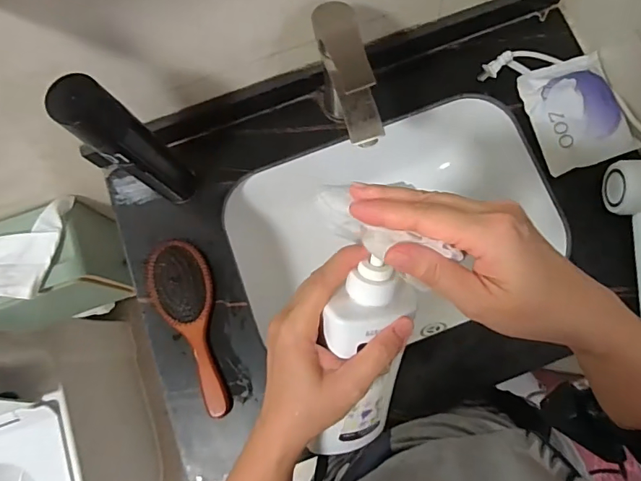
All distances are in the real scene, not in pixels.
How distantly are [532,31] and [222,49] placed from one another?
453 millimetres

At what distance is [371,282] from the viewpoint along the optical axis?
0.313 meters

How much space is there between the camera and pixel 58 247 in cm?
71.8

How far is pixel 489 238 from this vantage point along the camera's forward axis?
0.807ft

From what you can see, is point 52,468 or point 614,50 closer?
point 614,50

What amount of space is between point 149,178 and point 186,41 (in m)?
0.162

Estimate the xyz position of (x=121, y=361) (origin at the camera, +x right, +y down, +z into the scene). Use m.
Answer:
(-0.494, 0.303, 1.207)

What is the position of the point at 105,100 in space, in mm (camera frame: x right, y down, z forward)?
(-200, -132, 451)

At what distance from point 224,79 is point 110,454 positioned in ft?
3.388

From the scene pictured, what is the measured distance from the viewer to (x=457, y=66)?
654mm

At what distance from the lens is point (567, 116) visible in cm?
58.8

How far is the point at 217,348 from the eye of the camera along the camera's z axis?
0.614 meters

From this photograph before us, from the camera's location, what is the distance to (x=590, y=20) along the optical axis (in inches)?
24.30

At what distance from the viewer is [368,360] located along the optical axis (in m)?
0.313

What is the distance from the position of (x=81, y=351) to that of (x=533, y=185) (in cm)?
102.8

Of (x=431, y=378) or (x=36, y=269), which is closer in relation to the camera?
(x=431, y=378)

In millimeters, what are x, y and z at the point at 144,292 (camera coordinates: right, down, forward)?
(-229, 68, 630)

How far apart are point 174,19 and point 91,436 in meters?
1.047

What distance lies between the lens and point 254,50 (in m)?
0.559

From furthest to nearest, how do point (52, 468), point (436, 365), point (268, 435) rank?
point (52, 468), point (436, 365), point (268, 435)

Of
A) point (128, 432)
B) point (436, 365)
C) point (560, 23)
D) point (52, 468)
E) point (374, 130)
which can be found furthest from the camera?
point (128, 432)

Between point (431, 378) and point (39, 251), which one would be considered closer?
point (431, 378)

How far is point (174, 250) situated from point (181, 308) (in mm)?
74
